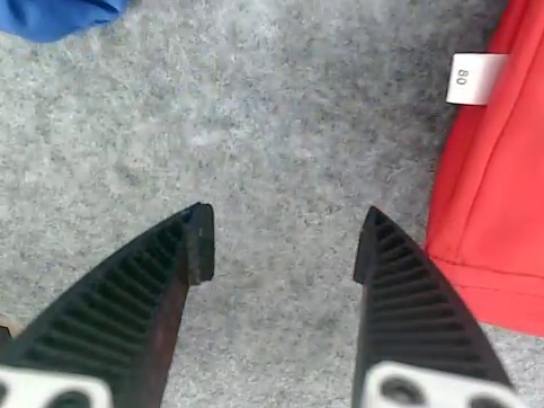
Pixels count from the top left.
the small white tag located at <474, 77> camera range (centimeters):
14.5
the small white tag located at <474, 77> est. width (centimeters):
1.3
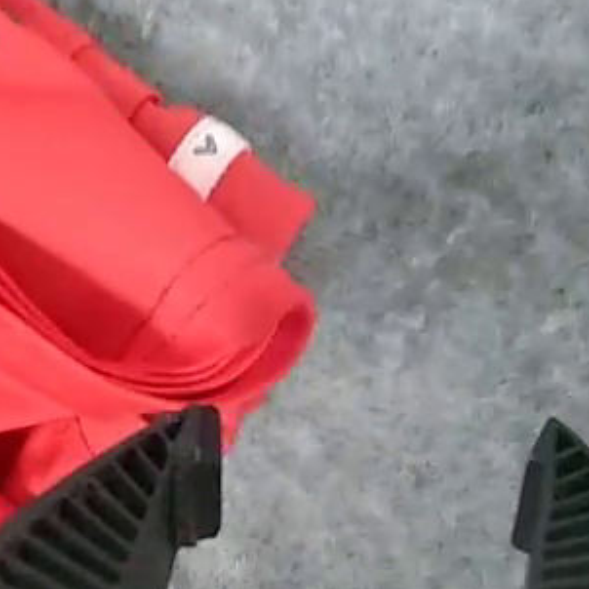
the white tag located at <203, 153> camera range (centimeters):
17.5
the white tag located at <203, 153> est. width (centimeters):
1.4
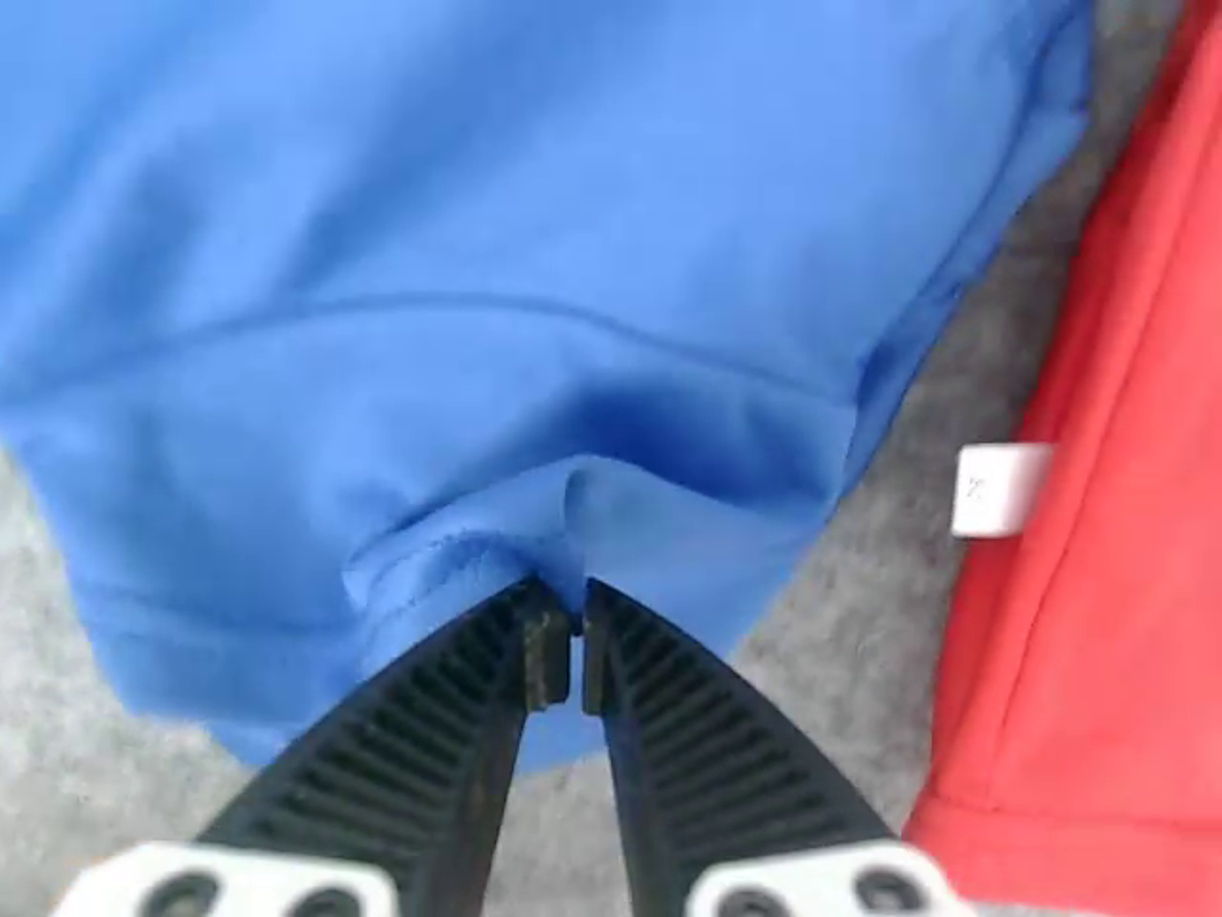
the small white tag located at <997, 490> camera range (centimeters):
14.3
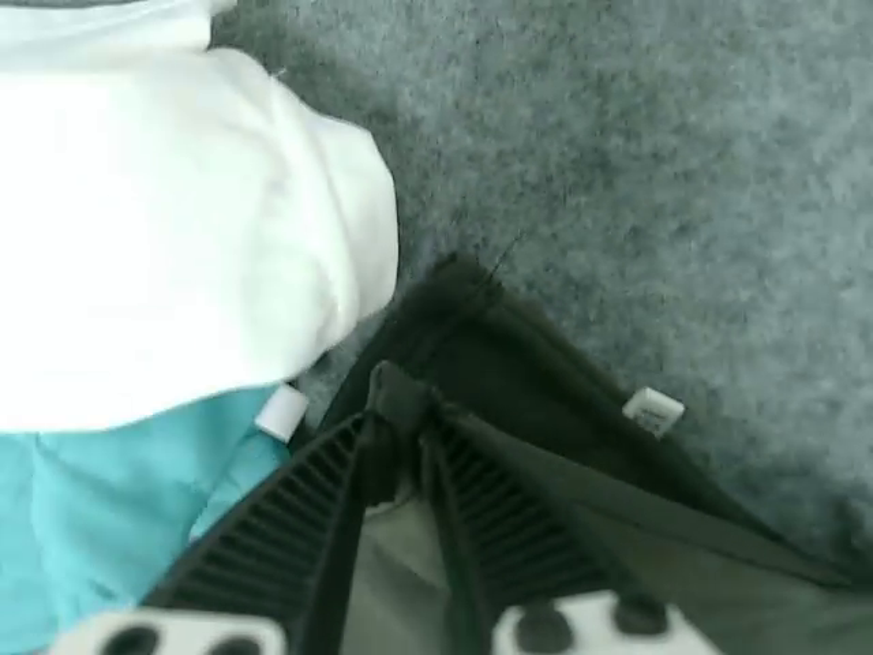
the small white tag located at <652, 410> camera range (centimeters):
19.9
